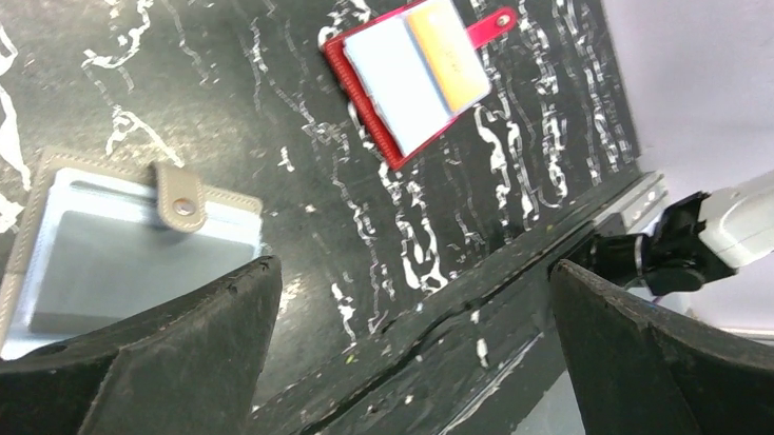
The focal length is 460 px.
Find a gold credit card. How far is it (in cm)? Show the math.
Position in the image: (433, 20)
Endpoints: (424, 3), (473, 102)
Size in pixels = sqrt((473 - 424)^2 + (102 - 3)^2) = 110 px
Physical size: about 9.1 cm
Distance = focal length * physical size / size in pixels = 460 * 9.1 / 110 = 38.1 cm
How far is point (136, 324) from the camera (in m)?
0.089
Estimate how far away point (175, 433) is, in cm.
8.7
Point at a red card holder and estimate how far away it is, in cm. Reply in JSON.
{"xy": [492, 25], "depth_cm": 43.9}
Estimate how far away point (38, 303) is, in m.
0.189
